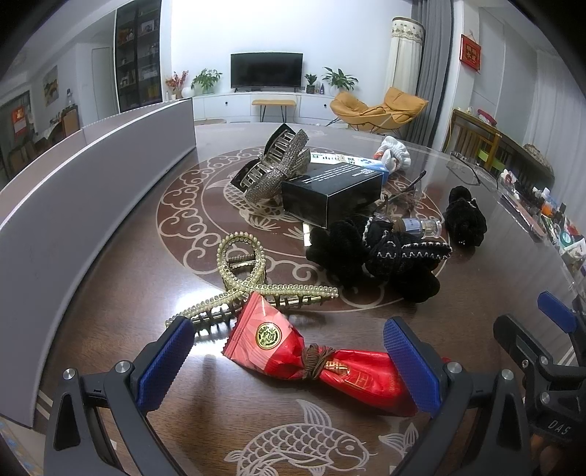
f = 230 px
please estimate depth for the spot at pixel (x=193, y=96)
A rough figure will do. Use a full sentence. From where the picture was taken, the spot at pixel (x=193, y=96) is about 222 cm away.
Guess how far the red foil packet at (x=314, y=359) is from the lens. A rough figure will do. Use a full sentence. The distance from the camera to the red foil packet at (x=314, y=359) comes out to 10 cm.
Depth of the rhinestone bow clip at (x=275, y=168) from the viewer? A rough figure will do. Use a full sentence. Along the camera's viewing axis, the rhinestone bow clip at (x=275, y=168) is 21 cm out.
